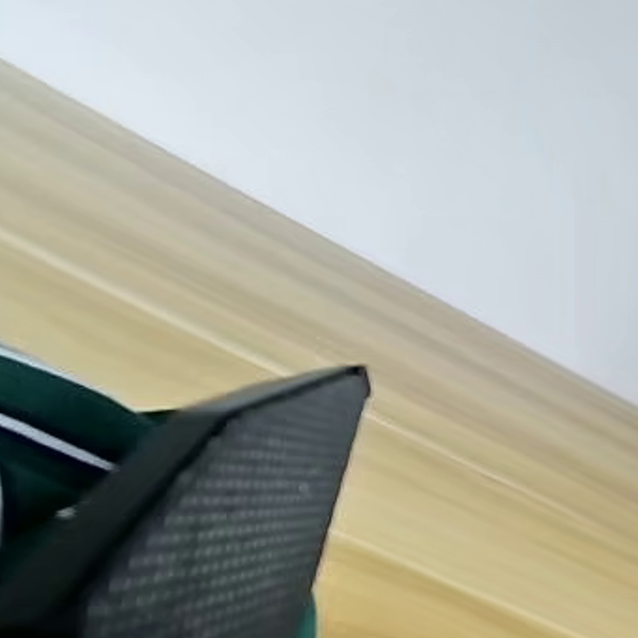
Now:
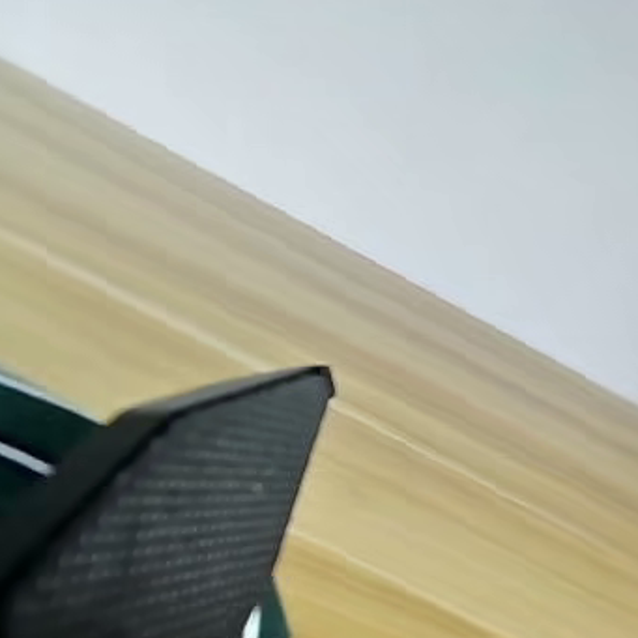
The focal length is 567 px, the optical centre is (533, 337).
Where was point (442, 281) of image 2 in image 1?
[406, 263]
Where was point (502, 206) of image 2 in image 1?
[466, 188]
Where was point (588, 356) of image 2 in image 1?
[551, 337]
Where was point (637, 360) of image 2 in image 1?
[598, 340]
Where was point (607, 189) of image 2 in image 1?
[569, 173]
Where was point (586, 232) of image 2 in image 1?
[549, 215]
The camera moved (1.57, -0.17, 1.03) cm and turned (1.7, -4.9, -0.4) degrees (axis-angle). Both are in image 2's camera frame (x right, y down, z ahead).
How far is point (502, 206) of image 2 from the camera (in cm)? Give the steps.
Same point in image 1: (466, 188)
Lens distortion: small
With the camera's turn undone = (466, 188) rotated by (-1.7, 4.9, 0.4) degrees = (516, 206)
Parallax in x = 516 − 502 = 14 px
Pixels from centre = 516 − 533 = -17 px
Depth = (focal length × move right − pixels from centre × move ahead) / parallax = (567 × 1.57 − (-17) × 1.03) / 14 = (890.19 − (-17.51)) / 14 = 907.7 / 14 = 64.8 cm
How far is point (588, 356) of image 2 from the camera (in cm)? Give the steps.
Same point in image 1: (551, 337)
Lens distortion: small
With the camera's turn undone = (551, 337) rotated by (-1.7, 4.9, 0.4) degrees = (600, 354)
Parallax in x = 600 − 588 = 12 px
Pixels from centre = 600 − 533 = 67 px
Depth = (focal length × move right − pixels from centre × move ahead) / parallax = (567 × 1.57 − 67 × 1.03) / 12 = (890.19 − 69.01) / 12 = 821.18 / 12 = 68.4 cm
